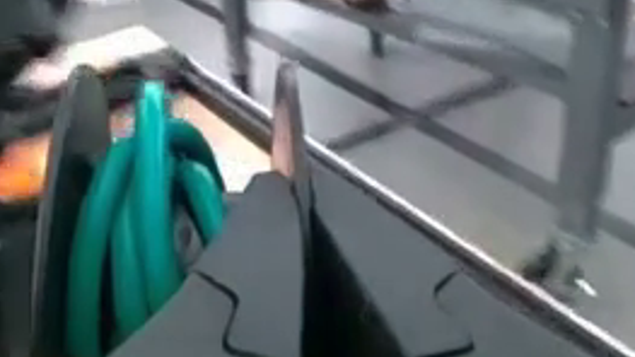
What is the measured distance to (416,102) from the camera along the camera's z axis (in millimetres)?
2471

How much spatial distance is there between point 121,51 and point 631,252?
1343mm

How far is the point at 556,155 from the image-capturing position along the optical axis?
2176 millimetres

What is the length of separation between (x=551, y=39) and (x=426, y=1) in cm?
39.4

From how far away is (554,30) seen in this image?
5.331 feet

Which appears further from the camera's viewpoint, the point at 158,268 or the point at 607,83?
the point at 607,83

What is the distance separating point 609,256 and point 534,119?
2.125 ft

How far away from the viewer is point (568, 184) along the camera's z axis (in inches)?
61.20

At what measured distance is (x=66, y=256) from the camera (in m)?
0.105

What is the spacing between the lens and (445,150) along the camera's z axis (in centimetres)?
222.4

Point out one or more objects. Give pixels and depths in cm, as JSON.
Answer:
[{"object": "small round spool", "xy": [138, 223], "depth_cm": 10.6}]

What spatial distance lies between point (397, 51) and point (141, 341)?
2.794m

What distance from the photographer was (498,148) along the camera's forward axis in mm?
2226

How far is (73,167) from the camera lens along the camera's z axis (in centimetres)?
10.7

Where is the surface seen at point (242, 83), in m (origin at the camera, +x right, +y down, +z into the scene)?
(-0.239, -0.302, 2.438)

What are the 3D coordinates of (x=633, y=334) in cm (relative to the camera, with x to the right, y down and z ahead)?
(59.2, 28.8, 161.0)

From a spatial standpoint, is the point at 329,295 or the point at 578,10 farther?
the point at 578,10
